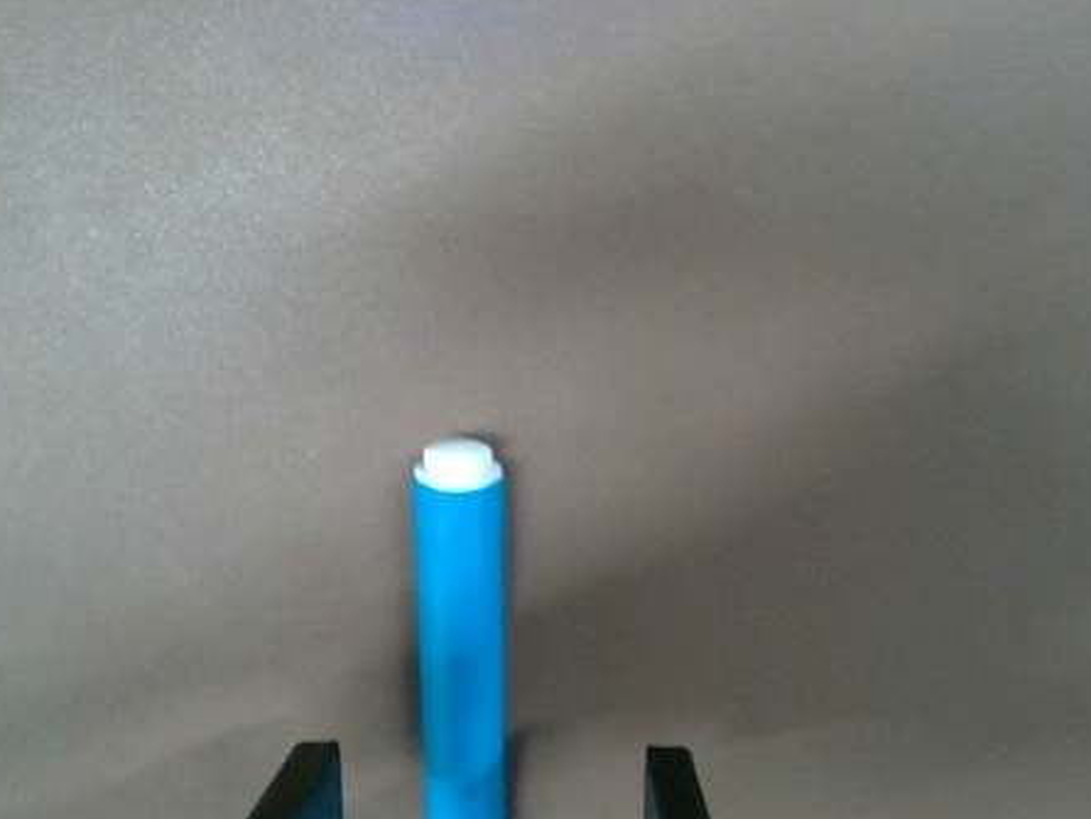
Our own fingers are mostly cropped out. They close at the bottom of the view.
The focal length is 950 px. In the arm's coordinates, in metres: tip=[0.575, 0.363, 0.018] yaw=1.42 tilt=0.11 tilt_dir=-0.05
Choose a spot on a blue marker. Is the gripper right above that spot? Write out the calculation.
Blue marker: pixel (462, 673)
Going straight down, the gripper lands at: (503, 751)
Gap right in the picture: about -0.007 m
Gap up in the picture: about 0.018 m
Picture right, in the arm's axes = (cos(yaw), sin(yaw)) = (cos(1.42), sin(1.42)) = (0.150, 0.989)
Picture up, in the arm's axes = (-sin(yaw), cos(yaw)) = (-0.989, 0.150)
Move = gap right * picture right + gap up * picture up = -0.007 * (0.150, 0.989) + 0.018 * (-0.989, 0.150) = (-0.019, -0.004) m
New position = tip + move = (0.575, 0.363) + (-0.019, -0.004) = (0.556, 0.359) m
Length of the move = sqrt((-0.019)^2 + (-0.004)^2) = 0.019 m
Lined up (within 0.02 m)? 0.019 < 0.02, so yes
